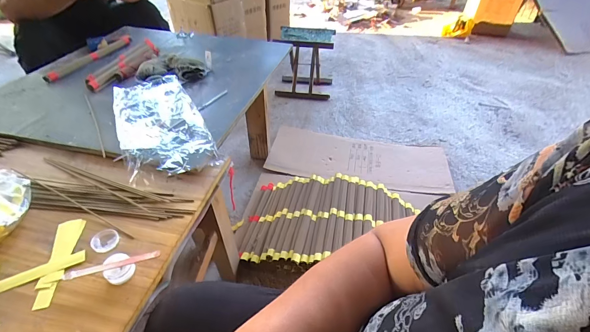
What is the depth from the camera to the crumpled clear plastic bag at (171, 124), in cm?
69.4
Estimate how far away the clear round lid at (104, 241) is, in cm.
47.3
